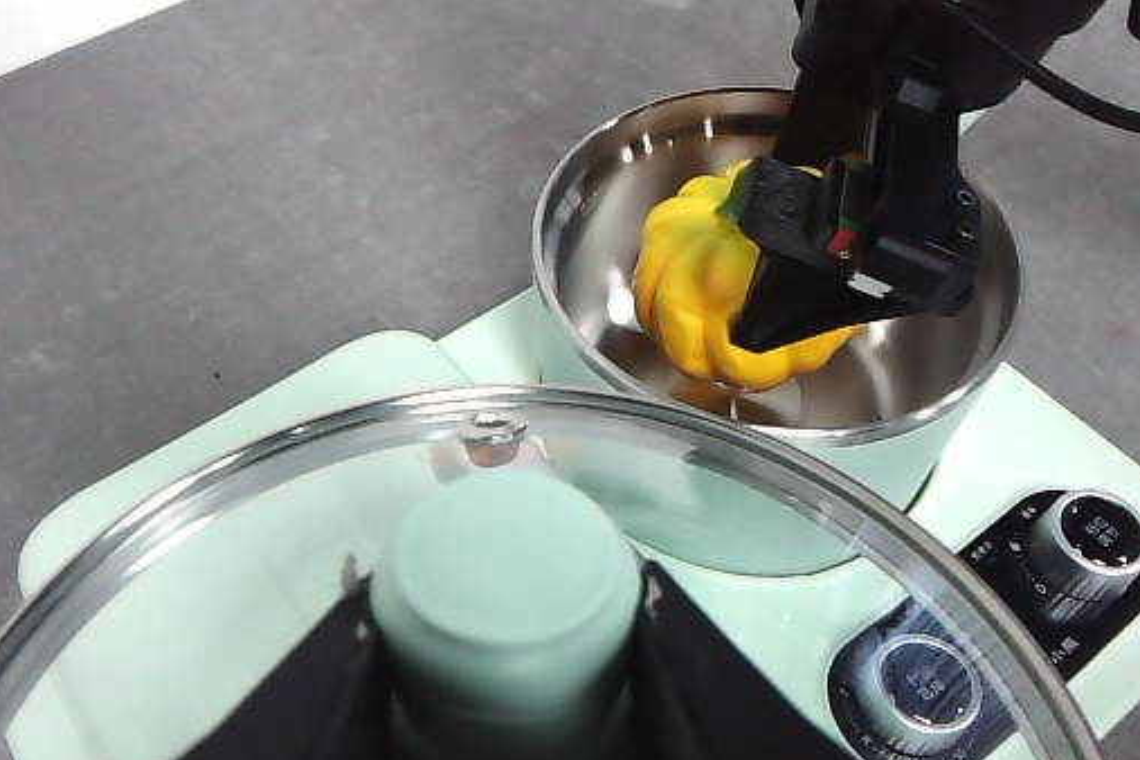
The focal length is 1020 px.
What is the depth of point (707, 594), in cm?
34.7
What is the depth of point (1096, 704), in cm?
32.8
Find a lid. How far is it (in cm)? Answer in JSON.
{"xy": [516, 536], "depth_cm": 10.9}
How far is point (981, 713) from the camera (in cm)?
30.8
